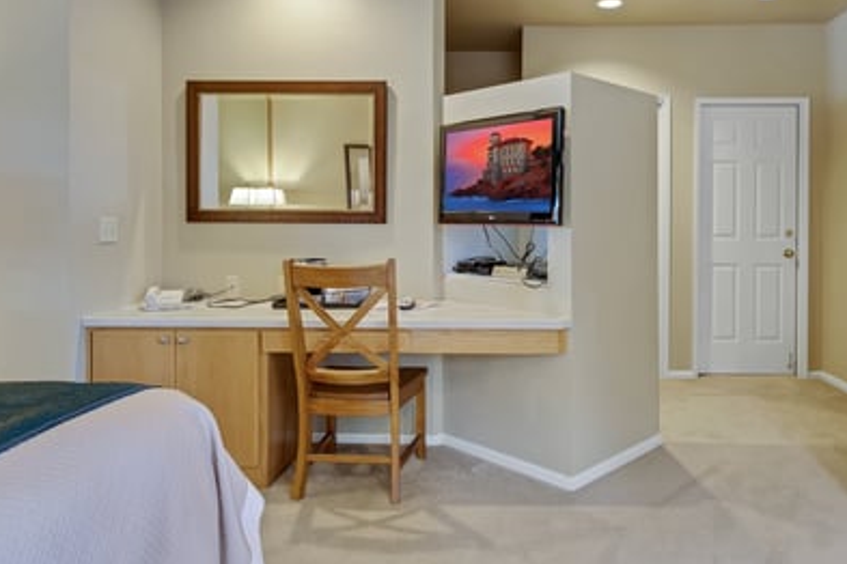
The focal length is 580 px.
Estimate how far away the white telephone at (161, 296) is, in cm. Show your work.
Opposite edges: (143, 298), (186, 298)
Physical size across the line of sight ≈ 20.4 cm
Size in the image = 186 − 143 = 43 px
Distance from the camera = focal length × physical size / size in the image = 580 × 20.4 / 43 = 275.2 cm
